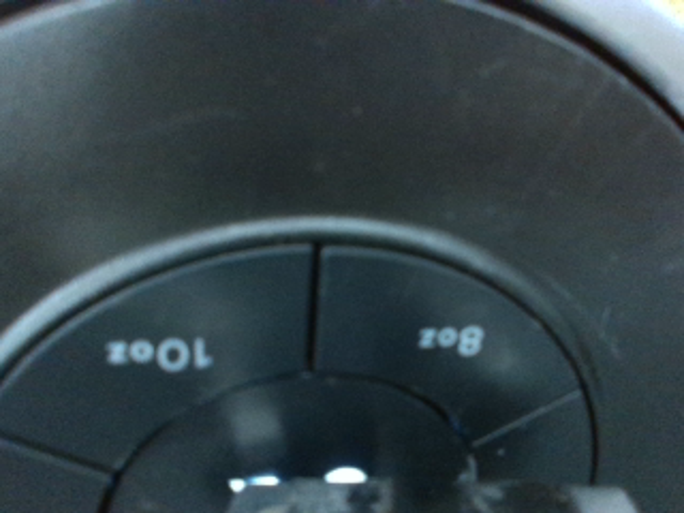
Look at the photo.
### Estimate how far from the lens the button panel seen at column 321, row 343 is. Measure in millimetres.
59 millimetres

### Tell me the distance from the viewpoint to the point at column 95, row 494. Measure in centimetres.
6.1 centimetres

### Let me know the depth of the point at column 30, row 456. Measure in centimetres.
5.8 centimetres

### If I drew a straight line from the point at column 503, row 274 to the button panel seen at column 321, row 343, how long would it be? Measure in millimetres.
18 millimetres

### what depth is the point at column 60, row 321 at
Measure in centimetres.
5.4 centimetres

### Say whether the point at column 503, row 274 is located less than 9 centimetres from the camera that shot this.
Yes

